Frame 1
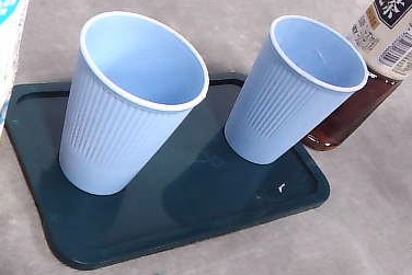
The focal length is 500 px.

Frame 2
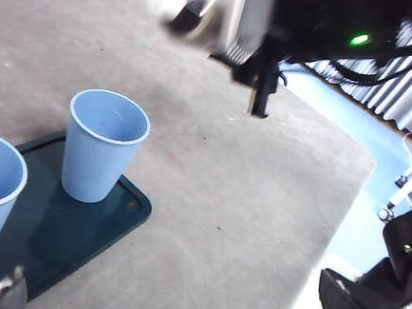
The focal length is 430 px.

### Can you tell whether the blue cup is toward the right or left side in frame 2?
Left

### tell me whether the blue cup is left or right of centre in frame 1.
Left

